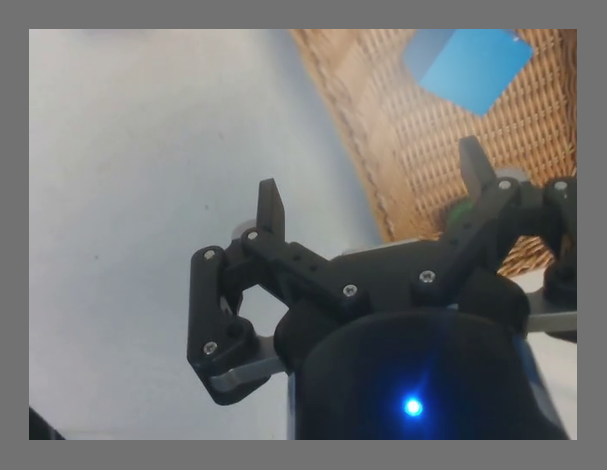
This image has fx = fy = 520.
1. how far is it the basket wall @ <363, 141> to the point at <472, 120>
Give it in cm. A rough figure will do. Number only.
10
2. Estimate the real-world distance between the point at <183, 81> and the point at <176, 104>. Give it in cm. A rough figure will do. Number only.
2
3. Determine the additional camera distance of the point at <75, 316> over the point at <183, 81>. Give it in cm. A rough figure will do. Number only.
14
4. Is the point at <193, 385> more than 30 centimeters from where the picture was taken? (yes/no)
yes
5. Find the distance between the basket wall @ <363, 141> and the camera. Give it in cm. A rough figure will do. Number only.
34
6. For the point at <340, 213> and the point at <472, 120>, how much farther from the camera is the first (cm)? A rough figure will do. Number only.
6
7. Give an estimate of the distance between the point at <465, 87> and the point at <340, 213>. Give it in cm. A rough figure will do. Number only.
17
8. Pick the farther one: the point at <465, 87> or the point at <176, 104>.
point at <176, 104>
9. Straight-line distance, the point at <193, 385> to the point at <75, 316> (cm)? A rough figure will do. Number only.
16
